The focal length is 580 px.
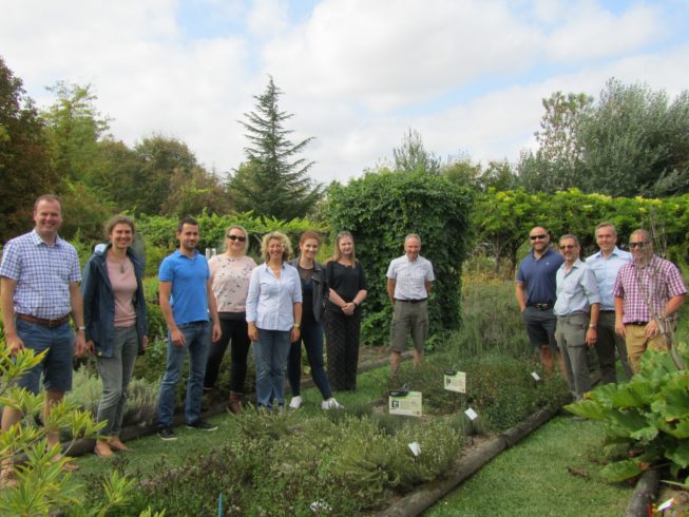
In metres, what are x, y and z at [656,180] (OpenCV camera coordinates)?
(11.04, -2.74, 20.74)

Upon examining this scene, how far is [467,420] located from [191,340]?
2.43m

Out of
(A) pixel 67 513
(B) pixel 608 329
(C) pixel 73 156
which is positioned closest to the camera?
(A) pixel 67 513

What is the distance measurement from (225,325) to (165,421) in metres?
1.05

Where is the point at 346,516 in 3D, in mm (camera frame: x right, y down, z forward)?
(11, 1395, 3134)

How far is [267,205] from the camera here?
32.5m

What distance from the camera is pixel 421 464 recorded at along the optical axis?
3764 millimetres

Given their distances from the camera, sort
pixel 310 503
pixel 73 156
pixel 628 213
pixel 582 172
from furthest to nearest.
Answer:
1. pixel 73 156
2. pixel 582 172
3. pixel 628 213
4. pixel 310 503

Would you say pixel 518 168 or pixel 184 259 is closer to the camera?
pixel 184 259

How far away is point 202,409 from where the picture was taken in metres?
5.60

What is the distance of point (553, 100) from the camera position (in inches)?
1186

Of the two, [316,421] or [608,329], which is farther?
[608,329]

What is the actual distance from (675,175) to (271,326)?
19.6 meters

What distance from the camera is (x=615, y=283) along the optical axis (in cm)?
547

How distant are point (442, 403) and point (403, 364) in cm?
169

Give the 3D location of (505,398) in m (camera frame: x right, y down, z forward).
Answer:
(1.49, 1.29, 5.40)

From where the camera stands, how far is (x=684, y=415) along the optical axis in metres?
3.75

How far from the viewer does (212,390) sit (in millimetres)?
5822

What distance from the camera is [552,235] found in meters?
12.5

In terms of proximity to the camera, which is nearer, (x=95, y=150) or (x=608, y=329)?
(x=608, y=329)

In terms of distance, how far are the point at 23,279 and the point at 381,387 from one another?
12.2ft

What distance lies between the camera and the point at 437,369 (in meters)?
6.28

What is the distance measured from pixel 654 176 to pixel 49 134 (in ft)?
91.0
